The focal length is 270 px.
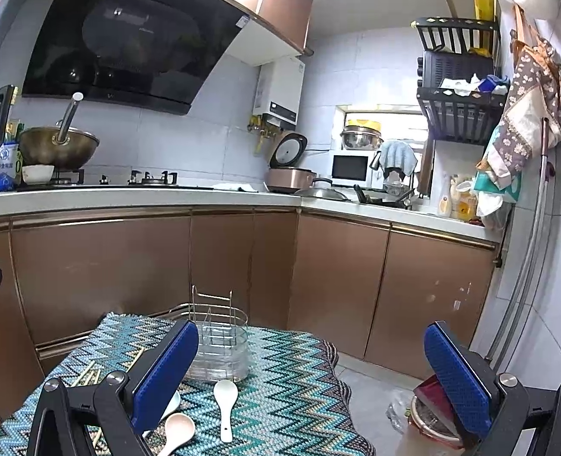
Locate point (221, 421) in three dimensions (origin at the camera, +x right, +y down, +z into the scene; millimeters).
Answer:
(-106, 307, 340)

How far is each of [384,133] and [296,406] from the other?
170.9 cm

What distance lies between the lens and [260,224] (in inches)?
42.48

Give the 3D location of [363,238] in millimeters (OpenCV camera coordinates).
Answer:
(350, 43, 1092)

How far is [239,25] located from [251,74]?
24.07 inches

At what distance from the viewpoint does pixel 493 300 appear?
2.114 ft

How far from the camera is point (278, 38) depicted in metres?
1.161

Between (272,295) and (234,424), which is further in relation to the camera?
(272,295)

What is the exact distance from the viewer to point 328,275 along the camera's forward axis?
3.939 ft

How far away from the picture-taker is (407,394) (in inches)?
33.68

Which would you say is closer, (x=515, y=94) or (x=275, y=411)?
(x=275, y=411)

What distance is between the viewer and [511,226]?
592 mm

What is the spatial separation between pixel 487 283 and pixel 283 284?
92.7cm

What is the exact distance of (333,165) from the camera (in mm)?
1751

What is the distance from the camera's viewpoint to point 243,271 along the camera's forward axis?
3.423ft

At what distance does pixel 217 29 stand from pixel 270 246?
1028mm

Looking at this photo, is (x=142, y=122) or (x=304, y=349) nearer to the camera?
(x=304, y=349)

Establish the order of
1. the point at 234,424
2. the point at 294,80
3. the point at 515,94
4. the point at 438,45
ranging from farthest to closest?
1. the point at 294,80
2. the point at 438,45
3. the point at 515,94
4. the point at 234,424

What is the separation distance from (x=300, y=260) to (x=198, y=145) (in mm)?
850

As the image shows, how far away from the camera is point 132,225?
0.655 metres

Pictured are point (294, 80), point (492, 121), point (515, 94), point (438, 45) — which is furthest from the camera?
point (294, 80)

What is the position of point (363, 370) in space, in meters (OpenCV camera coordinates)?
(0.385, 0.689, 1.105)

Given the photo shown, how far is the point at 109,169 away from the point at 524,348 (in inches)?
68.62
